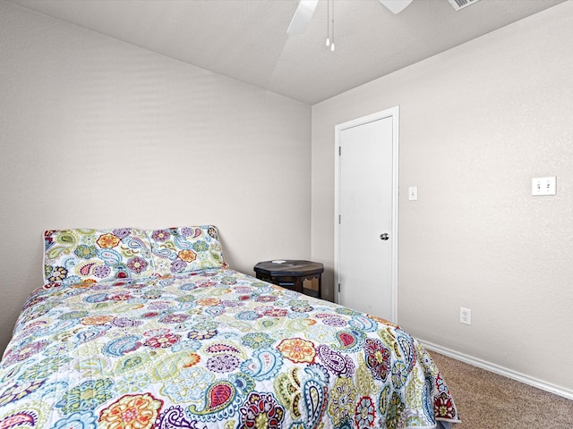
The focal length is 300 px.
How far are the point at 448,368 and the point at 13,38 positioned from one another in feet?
11.7

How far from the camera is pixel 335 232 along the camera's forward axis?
323cm

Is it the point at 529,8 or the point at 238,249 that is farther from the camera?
the point at 238,249

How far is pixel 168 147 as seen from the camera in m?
2.44

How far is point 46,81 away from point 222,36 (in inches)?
46.8

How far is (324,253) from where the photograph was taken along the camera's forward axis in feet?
11.1

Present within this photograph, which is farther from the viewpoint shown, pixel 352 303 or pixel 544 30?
pixel 352 303

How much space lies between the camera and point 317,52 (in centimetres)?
237

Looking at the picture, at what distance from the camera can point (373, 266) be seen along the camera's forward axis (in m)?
2.87

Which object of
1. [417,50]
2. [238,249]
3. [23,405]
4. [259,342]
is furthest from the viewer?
[238,249]

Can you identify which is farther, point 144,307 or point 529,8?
point 529,8

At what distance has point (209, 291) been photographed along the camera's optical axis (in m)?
1.70

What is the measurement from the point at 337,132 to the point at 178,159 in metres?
1.65

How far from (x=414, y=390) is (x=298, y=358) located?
0.52 meters

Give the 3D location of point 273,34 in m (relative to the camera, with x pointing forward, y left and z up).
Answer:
(2.13, 0.09, 1.28)

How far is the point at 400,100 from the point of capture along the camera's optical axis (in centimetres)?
265

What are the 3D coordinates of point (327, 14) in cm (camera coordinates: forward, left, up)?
(192, -26, 127)

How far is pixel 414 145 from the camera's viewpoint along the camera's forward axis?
2.56m

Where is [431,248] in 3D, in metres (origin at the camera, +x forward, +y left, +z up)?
(2.45, -1.18, -0.28)

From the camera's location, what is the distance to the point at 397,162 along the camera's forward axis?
267 centimetres

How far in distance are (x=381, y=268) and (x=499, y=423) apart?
1.38m

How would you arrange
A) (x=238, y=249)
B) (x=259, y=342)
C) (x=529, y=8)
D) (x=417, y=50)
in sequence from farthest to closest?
(x=238, y=249)
(x=417, y=50)
(x=529, y=8)
(x=259, y=342)

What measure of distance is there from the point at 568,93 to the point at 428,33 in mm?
936
